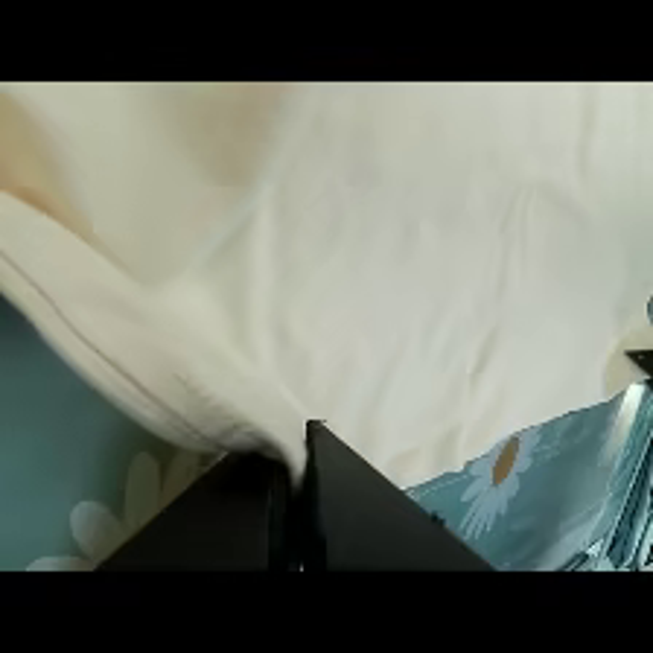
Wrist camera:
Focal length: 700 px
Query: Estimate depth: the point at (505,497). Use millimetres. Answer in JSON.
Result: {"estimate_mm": 523}
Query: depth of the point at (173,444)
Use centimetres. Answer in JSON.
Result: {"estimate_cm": 23.0}
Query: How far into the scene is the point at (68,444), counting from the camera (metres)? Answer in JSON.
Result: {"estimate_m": 0.199}
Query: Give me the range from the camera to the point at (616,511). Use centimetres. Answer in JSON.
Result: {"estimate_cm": 86.5}
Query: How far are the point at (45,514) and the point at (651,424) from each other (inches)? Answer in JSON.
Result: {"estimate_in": 31.4}
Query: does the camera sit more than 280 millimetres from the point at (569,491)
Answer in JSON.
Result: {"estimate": true}
